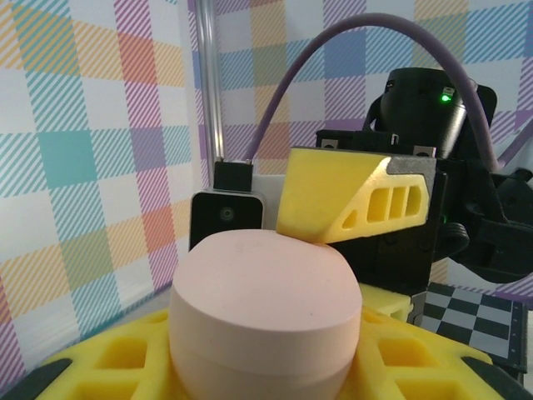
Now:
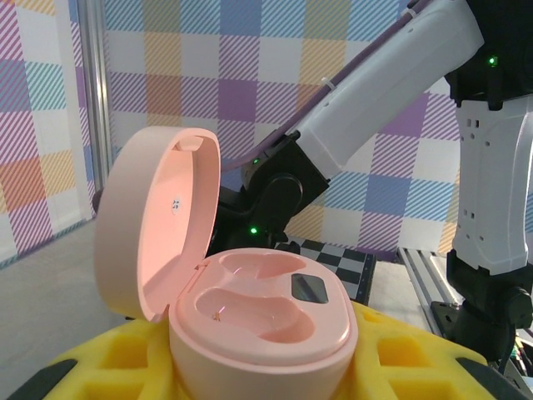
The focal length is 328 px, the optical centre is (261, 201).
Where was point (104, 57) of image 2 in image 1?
[221, 114]
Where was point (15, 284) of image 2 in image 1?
hidden
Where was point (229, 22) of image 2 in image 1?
[333, 66]
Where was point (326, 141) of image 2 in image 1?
hidden
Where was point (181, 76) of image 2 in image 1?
[288, 122]
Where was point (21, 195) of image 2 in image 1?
[157, 239]
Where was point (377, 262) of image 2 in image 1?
[529, 312]
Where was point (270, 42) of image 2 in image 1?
[376, 79]
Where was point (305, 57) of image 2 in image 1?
hidden
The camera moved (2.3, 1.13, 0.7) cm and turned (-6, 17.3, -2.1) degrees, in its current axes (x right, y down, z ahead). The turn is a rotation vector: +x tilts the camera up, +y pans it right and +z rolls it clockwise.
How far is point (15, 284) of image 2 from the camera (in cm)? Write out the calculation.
In image 1: hidden, so can't triangulate
Estimated depth ≈ 52.0 cm
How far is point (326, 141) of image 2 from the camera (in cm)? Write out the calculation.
In image 1: hidden, so can't triangulate
Estimated depth ≈ 28.3 cm
